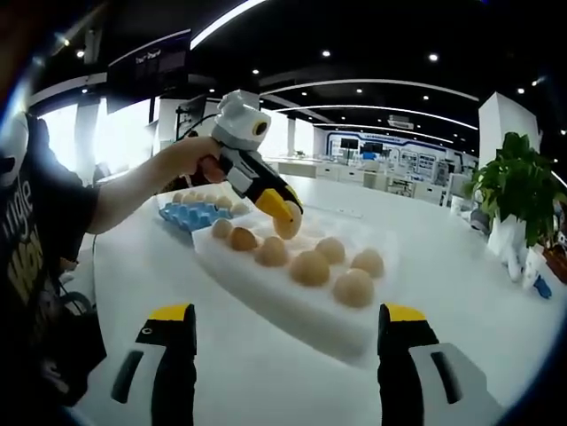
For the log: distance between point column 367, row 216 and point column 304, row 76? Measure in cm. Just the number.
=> 431
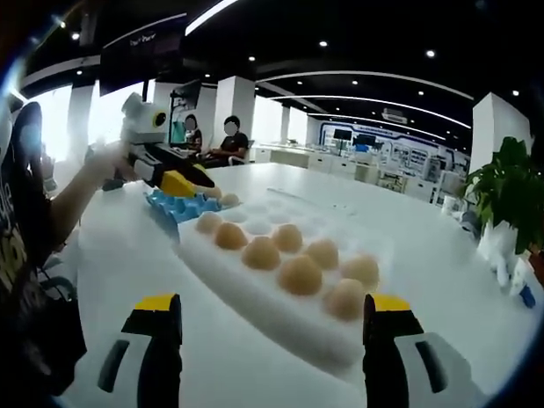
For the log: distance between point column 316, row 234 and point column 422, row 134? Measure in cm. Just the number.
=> 742
